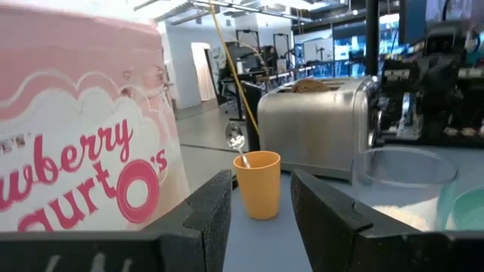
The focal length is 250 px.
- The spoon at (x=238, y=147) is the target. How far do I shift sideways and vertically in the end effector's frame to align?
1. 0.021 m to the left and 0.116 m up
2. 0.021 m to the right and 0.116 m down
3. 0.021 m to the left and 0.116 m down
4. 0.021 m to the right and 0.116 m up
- 3
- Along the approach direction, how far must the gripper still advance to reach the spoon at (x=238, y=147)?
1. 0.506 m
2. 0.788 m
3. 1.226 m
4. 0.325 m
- 4
